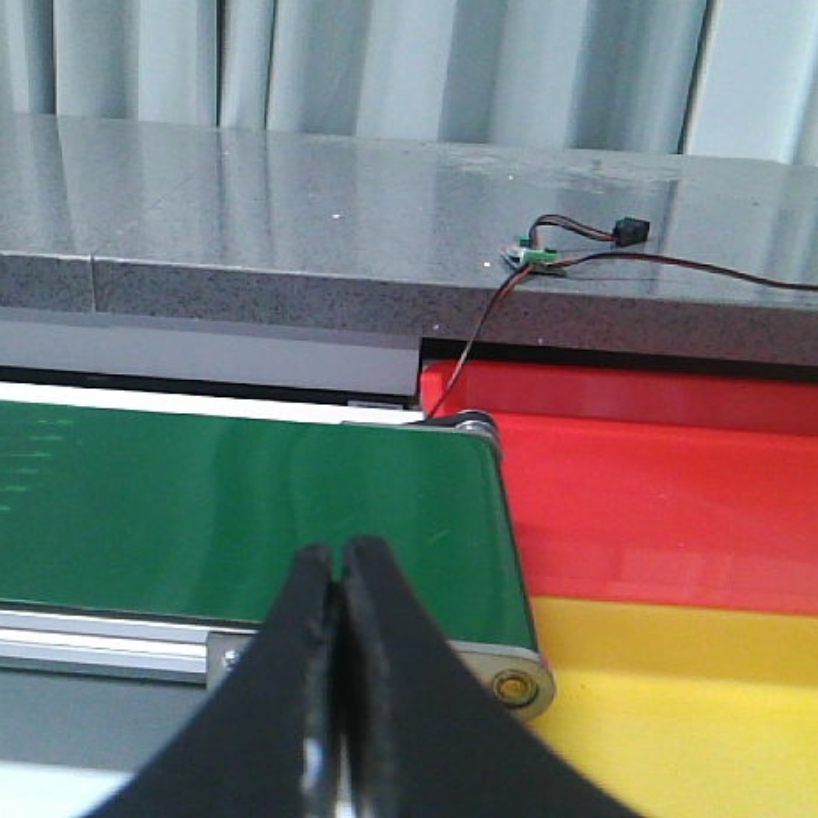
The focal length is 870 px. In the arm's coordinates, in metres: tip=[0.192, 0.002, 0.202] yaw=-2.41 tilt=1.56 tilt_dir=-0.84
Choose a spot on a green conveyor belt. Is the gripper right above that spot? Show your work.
Green conveyor belt: at (55, 506)
Spot straight below the gripper: below the image
Offset right in the image: about -0.114 m
Offset up in the image: about 0.213 m
Image right, in the arm's axes = (cos(yaw), sin(yaw)) = (cos(-2.41), sin(-2.41)) = (-0.744, -0.668)
Image up, in the arm's axes = (-sin(yaw), cos(yaw)) = (0.668, -0.744)
Move = offset right * image right + offset up * image up = -0.114 * (-0.744, -0.668) + 0.213 * (0.668, -0.744) = (0.227, -0.082) m
Target = tip + move = (0.192, 0.002) + (0.227, -0.082) = (0.419, -0.080) m
Distance to move = sqrt(0.227^2 + (-0.082)^2) = 0.241 m
Lined up (within 0.02 m)? 0.241 >= 0.02, so no
